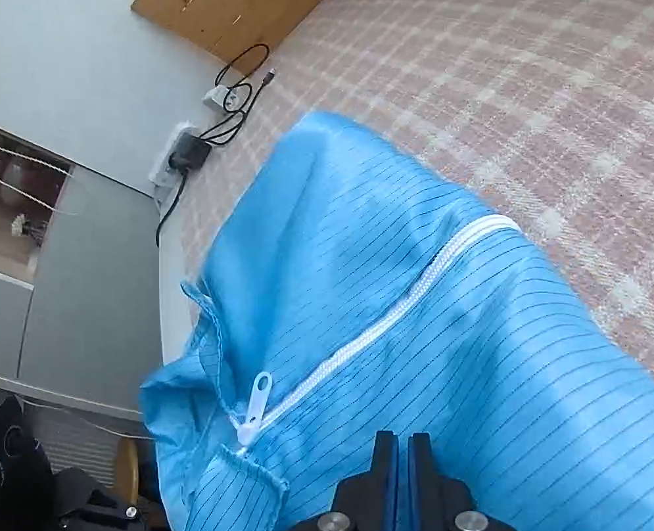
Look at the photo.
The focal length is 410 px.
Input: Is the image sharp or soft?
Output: Slightly soft
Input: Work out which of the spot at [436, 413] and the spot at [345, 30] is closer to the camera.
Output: The spot at [436, 413]
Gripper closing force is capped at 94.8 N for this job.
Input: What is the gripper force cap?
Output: 94.8 N
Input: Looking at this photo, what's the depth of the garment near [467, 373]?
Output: 0.11 metres
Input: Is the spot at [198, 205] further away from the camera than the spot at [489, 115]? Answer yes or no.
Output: Yes
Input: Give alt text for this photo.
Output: A gripper reaches toward blue striped fabric with a white zipper on a checked cloth.
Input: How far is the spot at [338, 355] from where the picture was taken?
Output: 0.16 metres
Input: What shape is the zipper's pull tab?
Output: Elongated, with a rounded end
